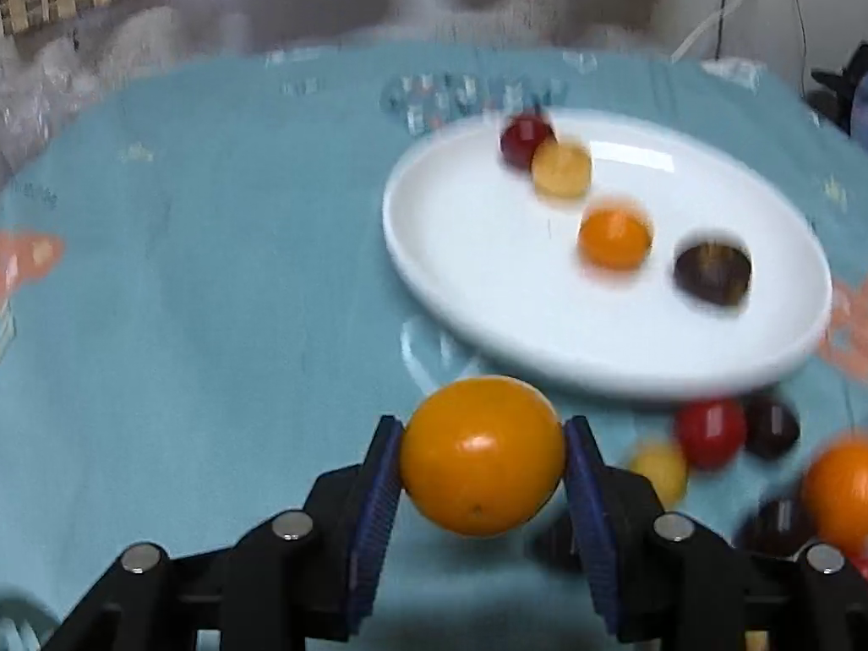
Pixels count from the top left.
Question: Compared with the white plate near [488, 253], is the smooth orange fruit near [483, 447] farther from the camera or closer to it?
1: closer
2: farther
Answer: 1

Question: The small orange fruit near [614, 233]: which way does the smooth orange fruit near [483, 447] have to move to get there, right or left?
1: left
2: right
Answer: 2

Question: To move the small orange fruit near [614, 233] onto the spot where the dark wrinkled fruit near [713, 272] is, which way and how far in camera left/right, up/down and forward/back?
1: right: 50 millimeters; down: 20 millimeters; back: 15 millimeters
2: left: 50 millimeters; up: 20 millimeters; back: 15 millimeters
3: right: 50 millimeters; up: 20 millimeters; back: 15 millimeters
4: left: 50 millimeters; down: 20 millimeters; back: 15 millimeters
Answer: 1

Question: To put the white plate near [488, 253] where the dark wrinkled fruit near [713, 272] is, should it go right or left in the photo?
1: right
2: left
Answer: 1

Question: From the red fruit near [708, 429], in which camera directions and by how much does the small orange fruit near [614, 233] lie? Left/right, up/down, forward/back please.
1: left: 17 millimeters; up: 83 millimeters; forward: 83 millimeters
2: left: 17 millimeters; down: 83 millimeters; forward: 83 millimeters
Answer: 1

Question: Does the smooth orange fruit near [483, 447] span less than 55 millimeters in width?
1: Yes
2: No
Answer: 1

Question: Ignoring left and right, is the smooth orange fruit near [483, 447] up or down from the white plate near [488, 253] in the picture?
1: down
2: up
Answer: 1

